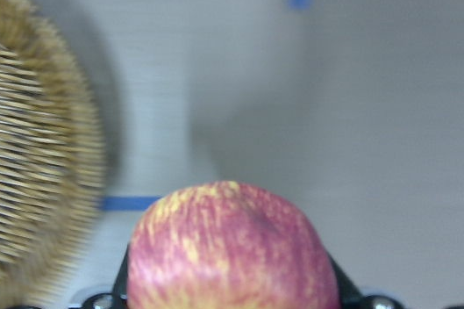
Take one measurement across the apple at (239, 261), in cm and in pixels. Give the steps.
Actual span ≈ 5.9 cm
Edge pixels: (129, 261), (329, 261)
Span in pixels = 329 − 129 = 200 px
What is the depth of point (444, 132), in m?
0.247
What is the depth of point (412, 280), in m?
0.264
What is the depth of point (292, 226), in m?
0.123
